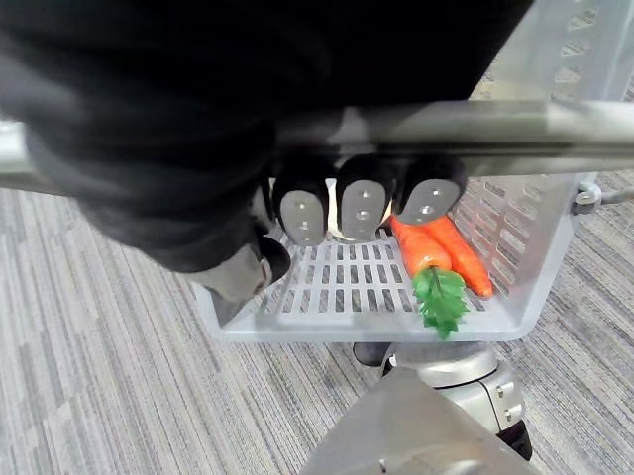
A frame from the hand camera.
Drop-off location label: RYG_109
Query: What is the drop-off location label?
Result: RYG_109
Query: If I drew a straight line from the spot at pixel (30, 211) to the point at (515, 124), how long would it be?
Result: about 123 cm
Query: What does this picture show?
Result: It shows a robotic hand at a bar over a slotted plastic basket that has carrots in it.
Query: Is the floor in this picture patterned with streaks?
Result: Yes, the floor has a streaky pattern.
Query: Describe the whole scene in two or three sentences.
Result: A robot hand with black and grey fingers grips a metal bar above a pale plastic basket with slots in its base and sides. Two orange carrots, with green leafy tops showing, lie in the right part of the basket. Below is a grey streaked floor, along with part of another silver and white robotic limb.
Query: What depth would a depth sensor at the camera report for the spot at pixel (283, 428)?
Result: about 53 cm
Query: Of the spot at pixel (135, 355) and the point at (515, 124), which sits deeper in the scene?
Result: the spot at pixel (135, 355)
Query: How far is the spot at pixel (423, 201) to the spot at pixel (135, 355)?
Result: about 73 cm
